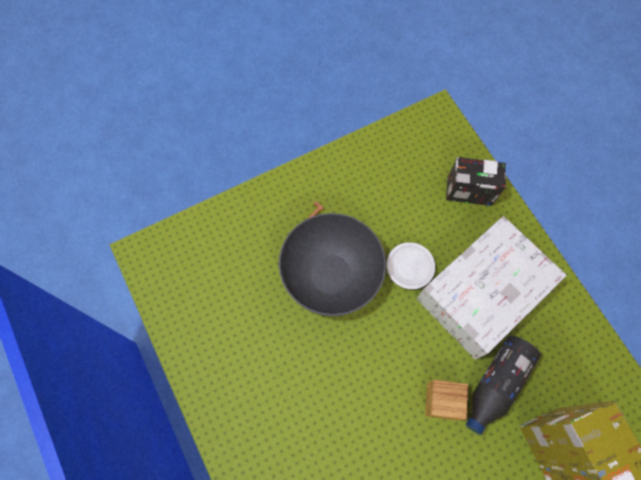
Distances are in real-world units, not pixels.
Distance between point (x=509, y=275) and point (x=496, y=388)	20cm
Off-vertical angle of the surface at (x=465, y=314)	90°
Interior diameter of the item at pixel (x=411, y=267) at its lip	8cm
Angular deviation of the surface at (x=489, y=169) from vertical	90°
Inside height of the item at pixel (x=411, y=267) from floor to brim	2cm
